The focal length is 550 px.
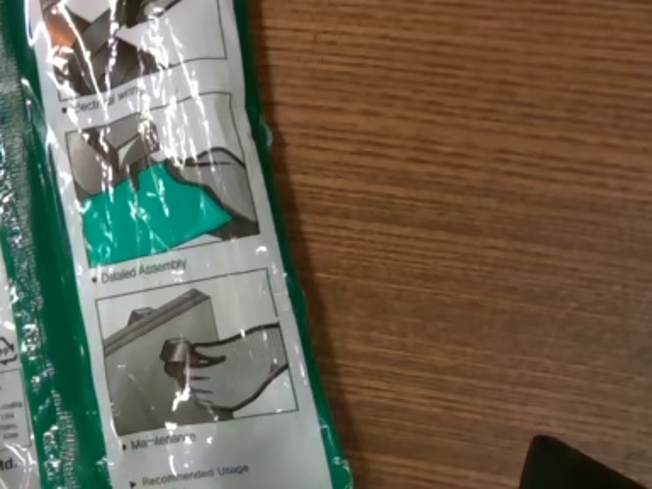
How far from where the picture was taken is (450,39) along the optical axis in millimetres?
162

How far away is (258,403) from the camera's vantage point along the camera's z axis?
5.70 inches

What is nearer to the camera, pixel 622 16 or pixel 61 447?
pixel 61 447

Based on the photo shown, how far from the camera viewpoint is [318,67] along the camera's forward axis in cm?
16.0

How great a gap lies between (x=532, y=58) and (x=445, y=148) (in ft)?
0.11

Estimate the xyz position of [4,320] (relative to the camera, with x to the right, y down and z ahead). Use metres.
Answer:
(-0.091, 0.021, 0.145)

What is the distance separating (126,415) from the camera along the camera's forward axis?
14.3 cm

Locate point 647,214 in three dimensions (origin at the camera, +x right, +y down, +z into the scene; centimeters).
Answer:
(8.7, -0.8, 16.2)

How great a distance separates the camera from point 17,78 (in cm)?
14.5

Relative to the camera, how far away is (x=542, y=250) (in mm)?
161

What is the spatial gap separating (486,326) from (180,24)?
0.383ft

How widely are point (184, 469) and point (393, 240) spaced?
0.09 meters

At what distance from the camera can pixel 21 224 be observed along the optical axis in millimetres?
145

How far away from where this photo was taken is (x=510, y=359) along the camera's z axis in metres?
0.16

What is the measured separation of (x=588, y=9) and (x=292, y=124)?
8.7 centimetres

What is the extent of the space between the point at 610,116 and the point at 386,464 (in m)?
0.12

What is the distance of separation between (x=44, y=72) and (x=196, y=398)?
10.0cm

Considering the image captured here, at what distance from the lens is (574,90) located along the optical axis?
162 millimetres

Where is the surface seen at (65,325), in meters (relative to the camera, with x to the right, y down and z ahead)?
(-0.072, 0.022, 0.145)
